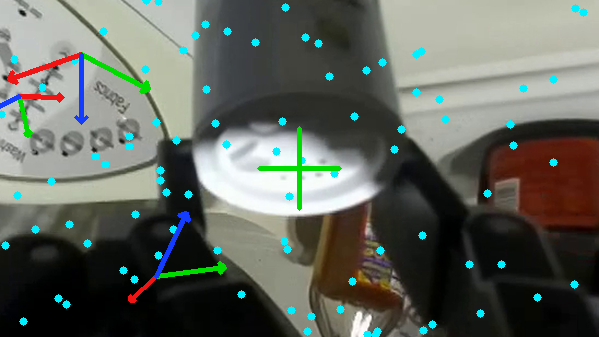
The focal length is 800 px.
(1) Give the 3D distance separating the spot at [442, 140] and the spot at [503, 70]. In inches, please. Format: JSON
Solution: {"estimate_in": 4.6}
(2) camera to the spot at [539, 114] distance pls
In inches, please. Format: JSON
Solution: {"estimate_in": 22.8}
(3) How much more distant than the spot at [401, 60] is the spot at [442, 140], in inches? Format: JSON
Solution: {"estimate_in": 4.0}
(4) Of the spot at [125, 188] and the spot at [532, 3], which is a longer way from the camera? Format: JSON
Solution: {"estimate": "spot at [125, 188]"}
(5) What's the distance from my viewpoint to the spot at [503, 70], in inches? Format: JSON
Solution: {"estimate_in": 20.8}
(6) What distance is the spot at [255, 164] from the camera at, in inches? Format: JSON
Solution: {"estimate_in": 6.3}
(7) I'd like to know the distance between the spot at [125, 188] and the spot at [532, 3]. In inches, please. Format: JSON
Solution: {"estimate_in": 11.8}
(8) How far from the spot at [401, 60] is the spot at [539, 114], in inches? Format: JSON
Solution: {"estimate_in": 4.3}
